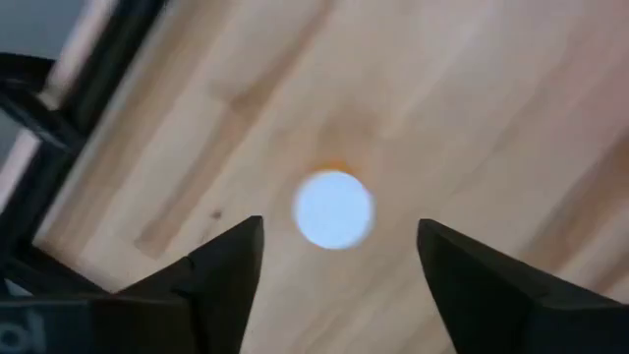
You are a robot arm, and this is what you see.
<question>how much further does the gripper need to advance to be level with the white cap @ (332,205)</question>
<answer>0.068 m</answer>
